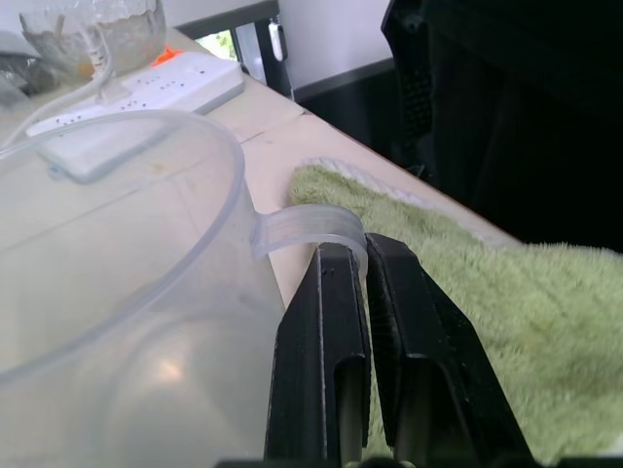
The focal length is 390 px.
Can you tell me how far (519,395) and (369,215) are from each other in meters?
0.091

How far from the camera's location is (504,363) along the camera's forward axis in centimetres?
11.8

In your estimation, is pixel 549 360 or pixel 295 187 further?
pixel 295 187

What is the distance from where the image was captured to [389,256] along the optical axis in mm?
79

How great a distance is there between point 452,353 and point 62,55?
505mm

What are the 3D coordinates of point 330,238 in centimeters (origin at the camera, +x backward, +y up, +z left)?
(-9.0, -0.1, -0.5)

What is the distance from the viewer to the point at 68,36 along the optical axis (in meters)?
0.400

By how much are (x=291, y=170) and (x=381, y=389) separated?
217 mm

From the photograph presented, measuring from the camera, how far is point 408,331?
0.062 m

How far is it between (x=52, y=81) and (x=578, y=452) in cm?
53.1

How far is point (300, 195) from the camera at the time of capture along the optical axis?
0.721ft

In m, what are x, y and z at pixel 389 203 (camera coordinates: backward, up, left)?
(-0.193, 0.016, -0.041)

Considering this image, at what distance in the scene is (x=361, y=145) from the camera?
0.290 metres

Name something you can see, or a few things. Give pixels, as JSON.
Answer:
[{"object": "measuring jug", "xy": [117, 282]}]

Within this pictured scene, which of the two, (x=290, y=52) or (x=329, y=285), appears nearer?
(x=329, y=285)

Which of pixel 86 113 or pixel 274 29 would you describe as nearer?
pixel 86 113

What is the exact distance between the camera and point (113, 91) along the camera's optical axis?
0.342m

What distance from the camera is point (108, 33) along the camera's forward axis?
419 millimetres
